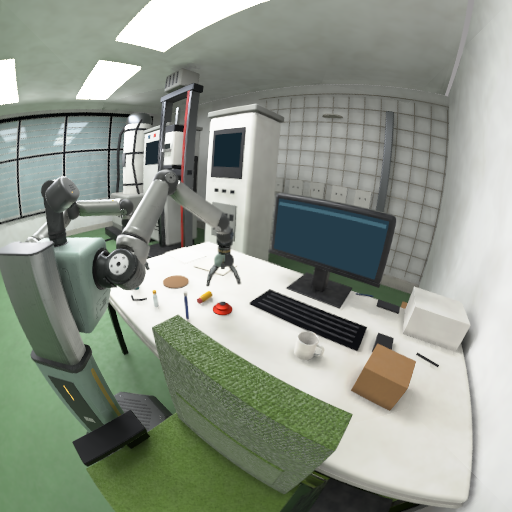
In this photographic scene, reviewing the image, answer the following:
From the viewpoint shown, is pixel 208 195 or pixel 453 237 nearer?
pixel 453 237

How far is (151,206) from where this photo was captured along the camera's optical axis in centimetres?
65.8

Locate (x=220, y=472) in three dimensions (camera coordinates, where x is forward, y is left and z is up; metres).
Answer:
(0.502, 0.120, -0.730)

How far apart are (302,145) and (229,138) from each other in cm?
181.0

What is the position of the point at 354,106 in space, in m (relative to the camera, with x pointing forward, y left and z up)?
(2.824, -1.585, 2.406)

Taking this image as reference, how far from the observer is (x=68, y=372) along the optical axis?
0.429 meters

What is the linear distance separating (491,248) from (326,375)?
1206 mm

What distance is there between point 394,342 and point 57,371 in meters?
1.399

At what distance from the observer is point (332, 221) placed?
46.81 inches

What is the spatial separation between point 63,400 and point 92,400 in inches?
6.89

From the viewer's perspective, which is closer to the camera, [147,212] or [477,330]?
[147,212]

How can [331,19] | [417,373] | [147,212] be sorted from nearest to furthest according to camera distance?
[147,212] < [417,373] < [331,19]

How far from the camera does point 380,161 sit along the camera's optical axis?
9.449 ft

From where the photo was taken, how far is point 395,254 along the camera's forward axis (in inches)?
122.20

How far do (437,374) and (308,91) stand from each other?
13.946ft

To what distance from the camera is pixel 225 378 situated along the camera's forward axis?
40.4 cm

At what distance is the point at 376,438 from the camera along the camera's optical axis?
0.480 meters

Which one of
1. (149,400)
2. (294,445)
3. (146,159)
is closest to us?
(294,445)

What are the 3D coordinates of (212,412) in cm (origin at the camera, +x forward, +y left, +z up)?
(46.2, 10.9, -39.2)

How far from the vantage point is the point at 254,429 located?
37.0 centimetres

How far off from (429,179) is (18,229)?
26.644ft

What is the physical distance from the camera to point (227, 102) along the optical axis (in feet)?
13.799
